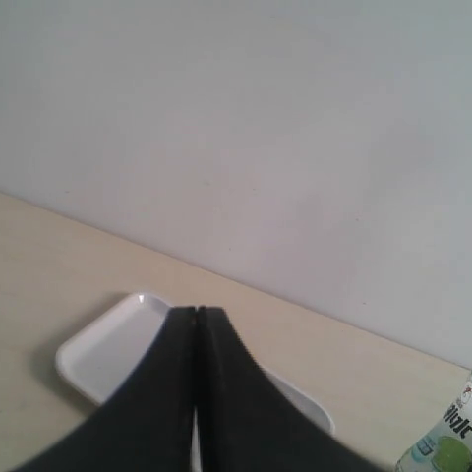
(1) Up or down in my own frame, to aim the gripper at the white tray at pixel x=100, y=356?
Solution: down
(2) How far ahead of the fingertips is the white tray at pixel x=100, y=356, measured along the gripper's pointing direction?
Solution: ~282 millimetres
